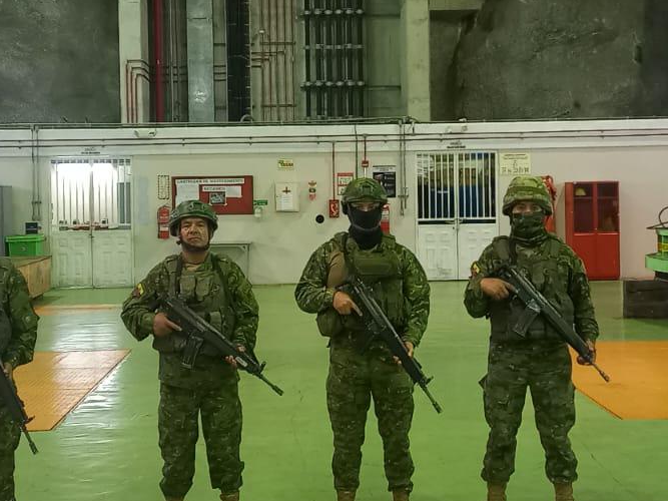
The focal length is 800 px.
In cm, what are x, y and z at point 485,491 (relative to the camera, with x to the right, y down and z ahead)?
(89, 142, 485)

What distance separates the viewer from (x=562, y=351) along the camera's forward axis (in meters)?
4.23

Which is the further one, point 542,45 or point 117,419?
point 542,45

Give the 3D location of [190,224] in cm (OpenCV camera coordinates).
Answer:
(-72, -13, 400)

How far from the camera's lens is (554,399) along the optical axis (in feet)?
13.5

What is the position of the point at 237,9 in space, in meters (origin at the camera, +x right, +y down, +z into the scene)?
(-2.11, -5.26, 17.17)

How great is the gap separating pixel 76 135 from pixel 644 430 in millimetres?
11042

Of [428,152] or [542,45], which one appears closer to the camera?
[428,152]

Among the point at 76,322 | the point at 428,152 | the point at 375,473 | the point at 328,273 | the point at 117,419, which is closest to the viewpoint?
the point at 328,273

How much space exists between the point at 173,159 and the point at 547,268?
10863mm

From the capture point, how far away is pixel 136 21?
15.5m

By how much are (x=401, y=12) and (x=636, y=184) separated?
598cm

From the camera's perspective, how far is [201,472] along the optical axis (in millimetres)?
5359

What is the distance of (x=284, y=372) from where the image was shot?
8064 millimetres

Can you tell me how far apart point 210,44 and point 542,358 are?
1420 centimetres

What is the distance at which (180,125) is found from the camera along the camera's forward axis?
14.0 m

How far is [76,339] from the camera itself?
9.75 m

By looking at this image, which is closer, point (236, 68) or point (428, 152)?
point (428, 152)

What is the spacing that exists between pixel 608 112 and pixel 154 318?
1550cm

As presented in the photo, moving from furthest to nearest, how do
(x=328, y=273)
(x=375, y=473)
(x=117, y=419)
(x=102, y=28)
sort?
1. (x=102, y=28)
2. (x=117, y=419)
3. (x=375, y=473)
4. (x=328, y=273)

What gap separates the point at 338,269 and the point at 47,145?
1137cm

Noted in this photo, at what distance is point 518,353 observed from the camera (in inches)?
163

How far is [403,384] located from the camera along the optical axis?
13.1ft
